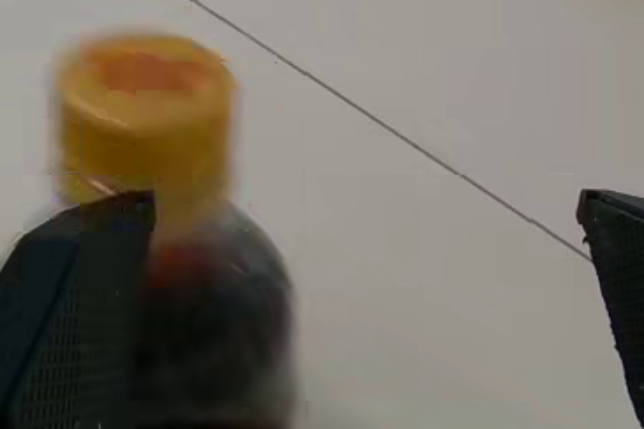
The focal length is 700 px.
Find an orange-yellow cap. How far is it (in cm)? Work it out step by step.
Pixel: (147, 101)
Edges: (59, 135), (228, 135)
Apparent size = 228 - 59 = 169 px
Physical size ≈ 2.6 cm
Depth = focal length × physical size / apparent size = 700 × 2.6 / 169 = 10.8 cm
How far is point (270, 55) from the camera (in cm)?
45.0
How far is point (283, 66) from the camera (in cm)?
43.9
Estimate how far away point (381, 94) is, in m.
0.403
